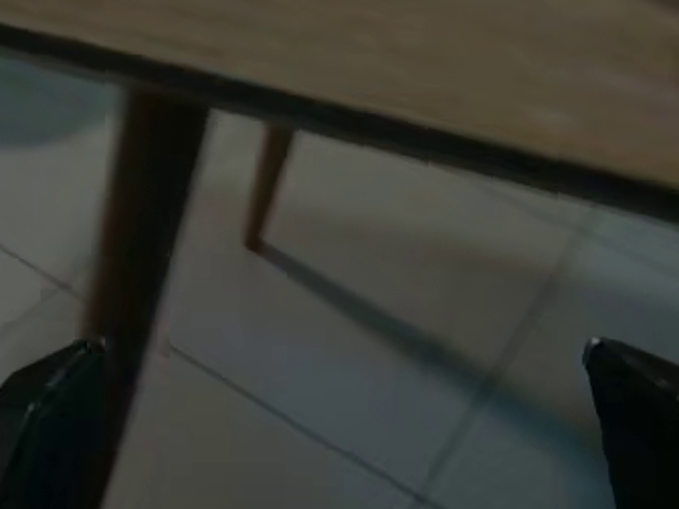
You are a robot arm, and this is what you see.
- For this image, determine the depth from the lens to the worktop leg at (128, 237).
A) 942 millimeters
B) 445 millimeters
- B
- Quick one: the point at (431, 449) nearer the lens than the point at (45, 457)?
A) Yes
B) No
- B
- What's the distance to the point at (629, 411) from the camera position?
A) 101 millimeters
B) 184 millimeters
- A
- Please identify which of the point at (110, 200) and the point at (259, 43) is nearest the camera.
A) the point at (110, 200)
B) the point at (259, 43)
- B
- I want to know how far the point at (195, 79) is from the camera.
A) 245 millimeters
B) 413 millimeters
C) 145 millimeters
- A
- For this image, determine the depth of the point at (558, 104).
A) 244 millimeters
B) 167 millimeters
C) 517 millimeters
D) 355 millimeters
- A
